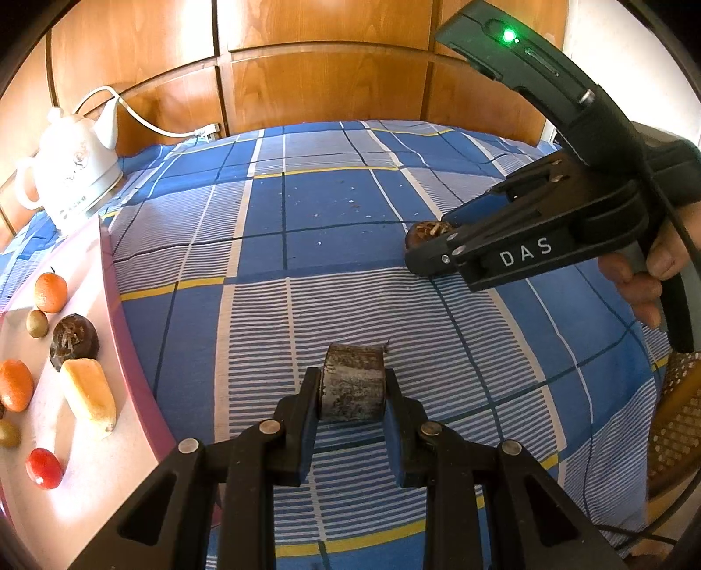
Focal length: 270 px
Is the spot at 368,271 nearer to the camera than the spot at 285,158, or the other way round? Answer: the spot at 368,271
